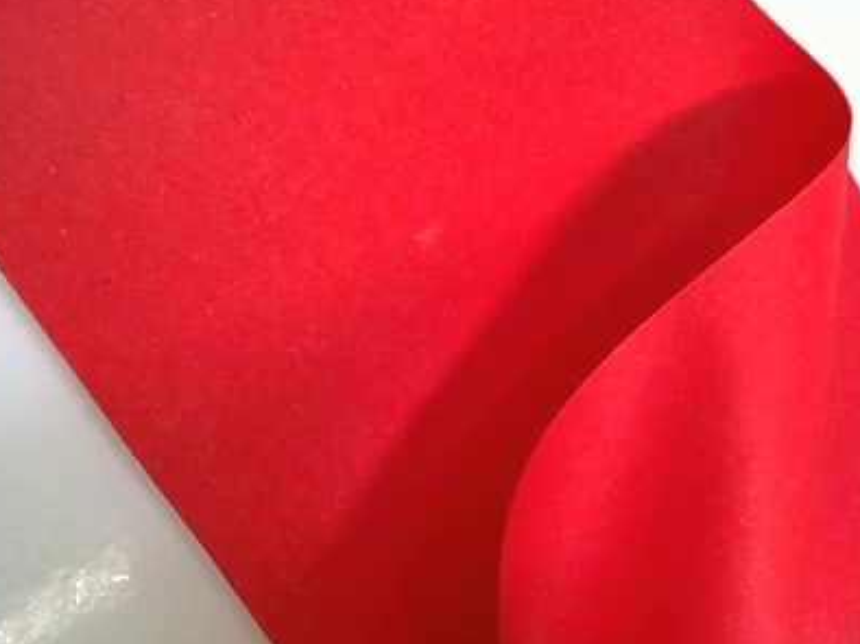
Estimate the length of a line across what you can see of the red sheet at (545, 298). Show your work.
Physical size ~ 10.0 cm
Opposite edges: (203, 545), (837, 89)
Size in the image = sqrt((837 - 203)**2 + (545 - 89)**2) = 781 px
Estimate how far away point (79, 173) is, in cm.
9.1
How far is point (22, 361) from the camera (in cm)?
8.9
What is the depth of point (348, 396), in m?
0.10
